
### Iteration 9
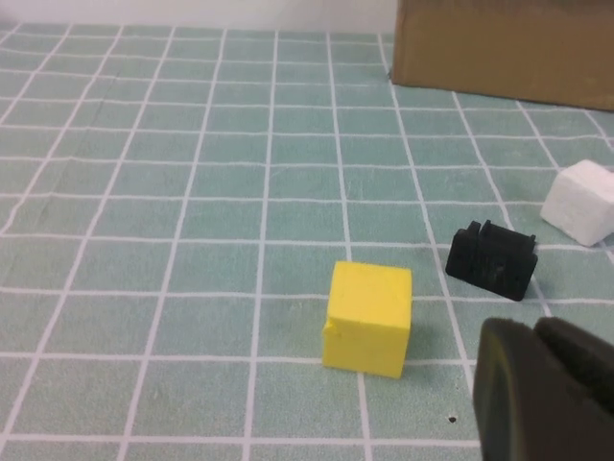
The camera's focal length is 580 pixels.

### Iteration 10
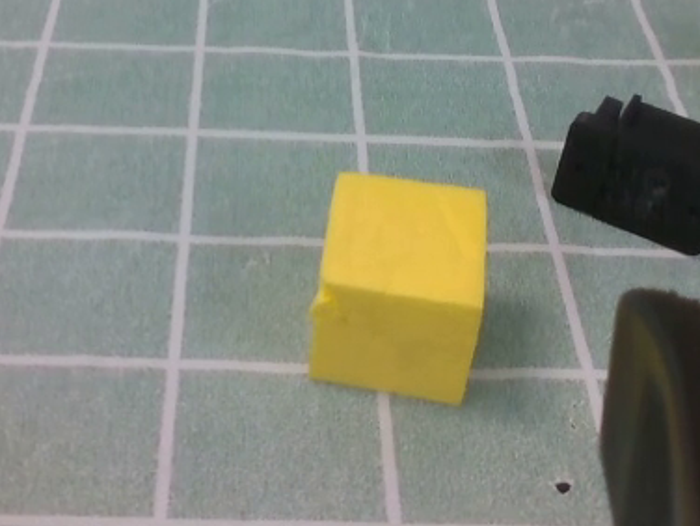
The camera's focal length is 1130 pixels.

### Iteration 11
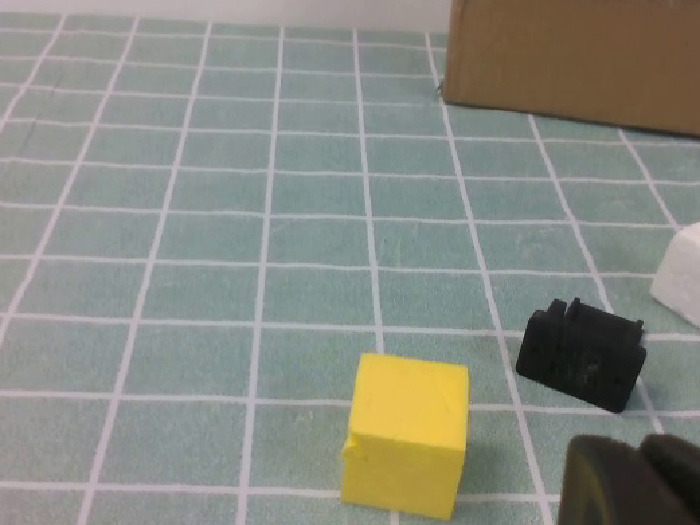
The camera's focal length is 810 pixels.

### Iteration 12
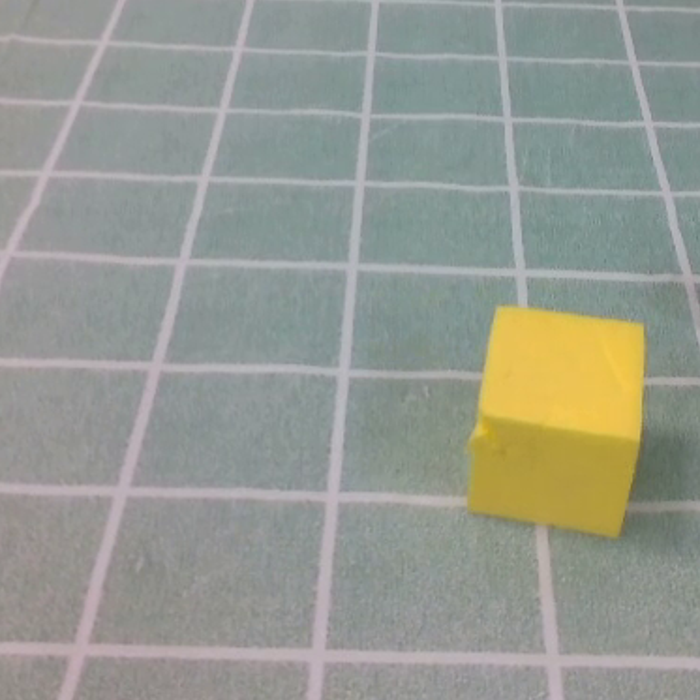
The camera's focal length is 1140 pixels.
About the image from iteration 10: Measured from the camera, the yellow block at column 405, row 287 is 237 mm away.
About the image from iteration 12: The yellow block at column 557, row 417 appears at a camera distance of 240 mm.
